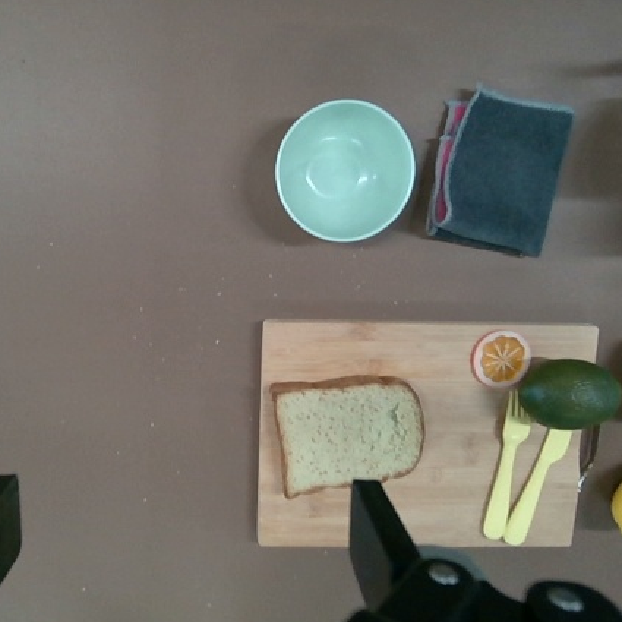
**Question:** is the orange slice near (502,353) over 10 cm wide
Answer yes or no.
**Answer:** No.

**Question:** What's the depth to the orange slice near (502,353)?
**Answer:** Estimated at 54.7 cm.

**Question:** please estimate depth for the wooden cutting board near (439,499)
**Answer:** Roughly 57.7 cm from the viewpoint.

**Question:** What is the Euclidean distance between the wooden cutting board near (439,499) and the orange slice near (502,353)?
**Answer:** They're about 16.4 cm apart.

